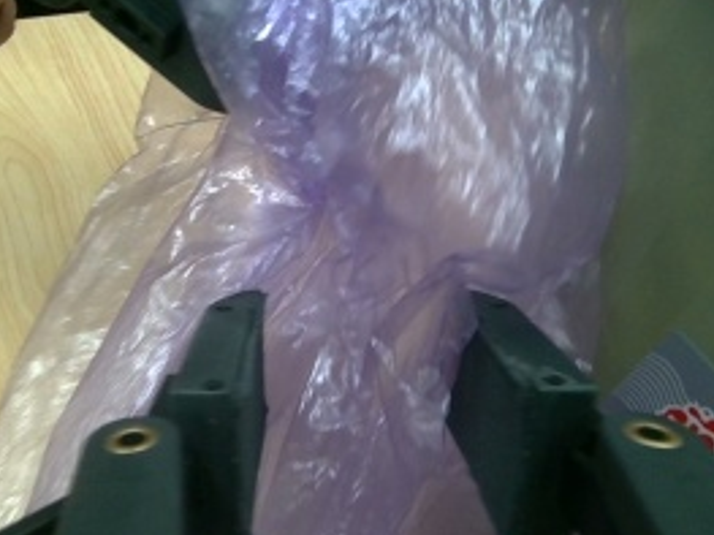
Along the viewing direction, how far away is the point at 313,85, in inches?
About 3.9 inches.
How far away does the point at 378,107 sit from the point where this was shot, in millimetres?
It's 103 millimetres away.
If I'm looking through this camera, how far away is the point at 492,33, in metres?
0.112 metres from the camera.
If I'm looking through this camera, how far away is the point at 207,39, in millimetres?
Maybe 91 millimetres.
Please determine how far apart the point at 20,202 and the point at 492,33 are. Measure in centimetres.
It comes to 25.0 centimetres.
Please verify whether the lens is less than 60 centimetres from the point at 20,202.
Yes
